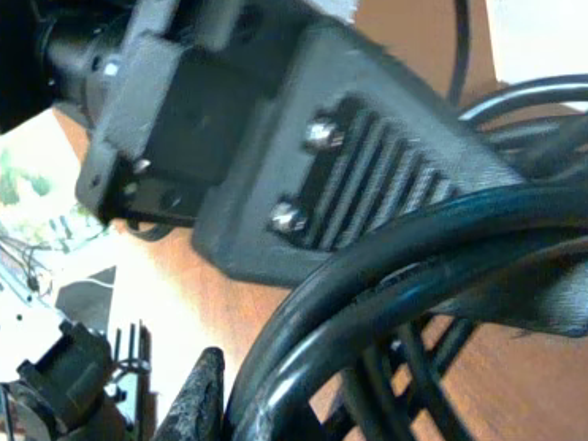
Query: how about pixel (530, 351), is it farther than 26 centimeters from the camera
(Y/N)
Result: Y.
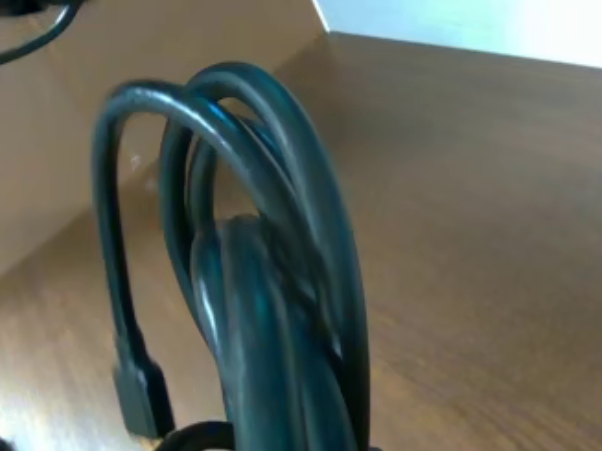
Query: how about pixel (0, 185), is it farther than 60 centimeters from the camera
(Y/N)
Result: Y.
